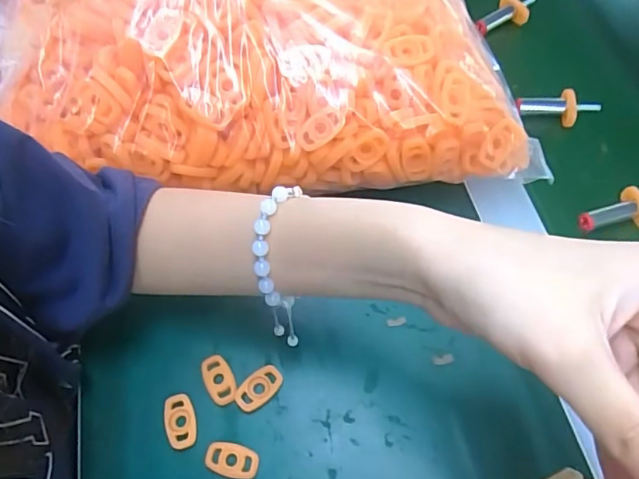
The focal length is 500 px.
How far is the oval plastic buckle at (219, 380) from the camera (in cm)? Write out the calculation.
Endpoints: (208, 356), (230, 404)
Real span ≈ 3.4 cm
Apparent span = √((230 - 208)² + (404 - 356)²) = 53 px
Depth = focal length × real span / apparent span = 500 × 3.4 / 53 = 32.1 cm
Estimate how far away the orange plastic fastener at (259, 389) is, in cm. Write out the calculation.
Endpoints: (238, 407), (279, 370)
Real span ≈ 3.6 cm
Apparent span = √((279 - 238)² + (407 - 370)²) = 55 px
Depth = focal length × real span / apparent span = 500 × 3.6 / 55 = 32.7 cm
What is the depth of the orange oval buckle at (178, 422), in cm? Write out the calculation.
Endpoints: (174, 394), (185, 450)
Real span ≈ 3.6 cm
Apparent span = √((185 - 174)² + (450 - 394)²) = 57 px
Depth = focal length × real span / apparent span = 500 × 3.6 / 57 = 31.6 cm
